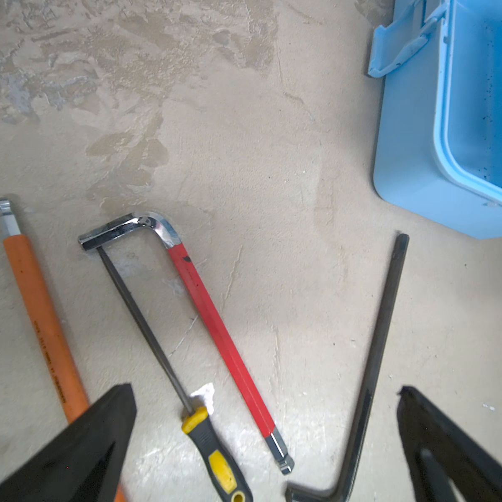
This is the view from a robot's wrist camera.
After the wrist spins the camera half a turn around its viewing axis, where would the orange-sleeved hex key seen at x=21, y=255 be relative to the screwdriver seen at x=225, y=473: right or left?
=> Right.
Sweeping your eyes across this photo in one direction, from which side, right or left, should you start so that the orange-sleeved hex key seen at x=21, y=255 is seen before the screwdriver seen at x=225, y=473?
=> Left.
